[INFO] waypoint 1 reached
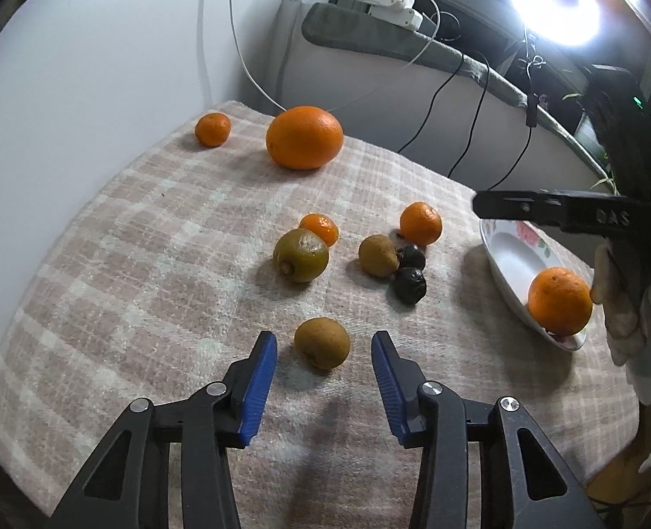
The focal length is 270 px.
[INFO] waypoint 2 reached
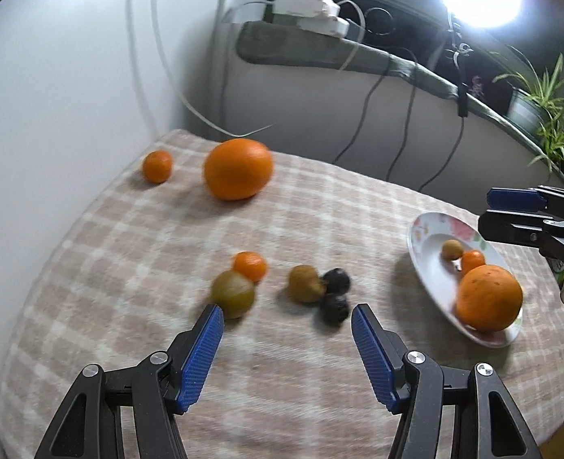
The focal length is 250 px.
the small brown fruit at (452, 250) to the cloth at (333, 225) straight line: 0.144 metres
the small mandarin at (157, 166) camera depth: 0.252 metres
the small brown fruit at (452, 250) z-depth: 0.236 metres
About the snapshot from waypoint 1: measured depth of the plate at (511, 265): 0.243 metres
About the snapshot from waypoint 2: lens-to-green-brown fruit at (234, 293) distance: 0.156 metres
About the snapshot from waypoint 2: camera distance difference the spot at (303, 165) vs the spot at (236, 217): 0.094 metres
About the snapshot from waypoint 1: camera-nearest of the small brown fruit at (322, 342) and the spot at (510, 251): The small brown fruit at (322, 342)
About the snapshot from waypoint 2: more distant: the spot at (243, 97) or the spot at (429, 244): The spot at (243, 97)
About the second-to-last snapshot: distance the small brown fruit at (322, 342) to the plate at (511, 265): 0.242 metres
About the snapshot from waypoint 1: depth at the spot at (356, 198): 0.242 metres
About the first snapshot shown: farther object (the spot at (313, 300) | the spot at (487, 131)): The spot at (487, 131)
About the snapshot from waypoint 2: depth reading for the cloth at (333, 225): 0.261 metres
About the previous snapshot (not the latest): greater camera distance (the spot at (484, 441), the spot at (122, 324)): The spot at (122, 324)
